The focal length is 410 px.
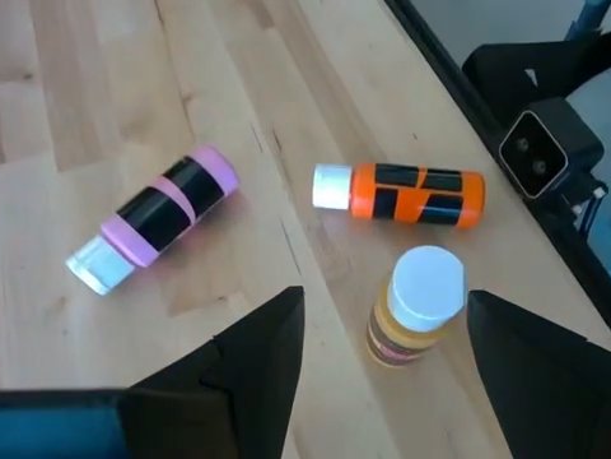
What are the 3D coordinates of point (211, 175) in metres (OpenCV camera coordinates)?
(-0.053, -0.031, 0.244)

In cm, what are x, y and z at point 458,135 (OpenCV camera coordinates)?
(10.8, -6.6, 28.1)

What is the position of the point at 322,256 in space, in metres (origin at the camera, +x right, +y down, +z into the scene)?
(0.011, 0.017, 0.249)

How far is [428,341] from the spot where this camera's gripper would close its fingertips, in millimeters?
58

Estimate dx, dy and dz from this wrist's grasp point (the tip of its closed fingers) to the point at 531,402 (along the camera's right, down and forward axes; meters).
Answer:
(0.020, 0.012, -0.036)

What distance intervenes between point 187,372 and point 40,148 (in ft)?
0.948

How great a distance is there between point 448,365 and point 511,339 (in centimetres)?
15.2

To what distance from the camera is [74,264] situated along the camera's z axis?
8.83 inches

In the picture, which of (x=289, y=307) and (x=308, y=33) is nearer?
(x=289, y=307)

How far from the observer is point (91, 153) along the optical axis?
0.291 m

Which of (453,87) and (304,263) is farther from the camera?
(453,87)

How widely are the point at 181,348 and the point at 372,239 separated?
125 mm

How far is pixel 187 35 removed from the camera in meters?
0.336

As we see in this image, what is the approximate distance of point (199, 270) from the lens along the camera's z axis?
25.0cm

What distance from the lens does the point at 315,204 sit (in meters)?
0.246

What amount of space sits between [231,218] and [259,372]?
0.651 feet

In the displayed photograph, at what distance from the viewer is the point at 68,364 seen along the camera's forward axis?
231 millimetres

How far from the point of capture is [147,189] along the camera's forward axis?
0.239m

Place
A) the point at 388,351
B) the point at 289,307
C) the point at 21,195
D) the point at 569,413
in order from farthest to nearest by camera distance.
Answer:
the point at 21,195, the point at 388,351, the point at 289,307, the point at 569,413

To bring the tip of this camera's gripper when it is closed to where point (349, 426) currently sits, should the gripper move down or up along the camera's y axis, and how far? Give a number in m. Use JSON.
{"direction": "down", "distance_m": 0.081}

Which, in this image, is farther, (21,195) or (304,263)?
(21,195)

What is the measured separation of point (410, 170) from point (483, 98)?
0.113 m

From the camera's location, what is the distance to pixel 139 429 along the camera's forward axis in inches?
1.57

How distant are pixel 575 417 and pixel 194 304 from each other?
210 millimetres

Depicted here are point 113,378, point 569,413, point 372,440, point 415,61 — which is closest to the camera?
point 569,413

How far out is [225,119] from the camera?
0.977 feet

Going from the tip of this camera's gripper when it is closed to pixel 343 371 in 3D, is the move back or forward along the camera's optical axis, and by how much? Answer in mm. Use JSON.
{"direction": "forward", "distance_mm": 112}
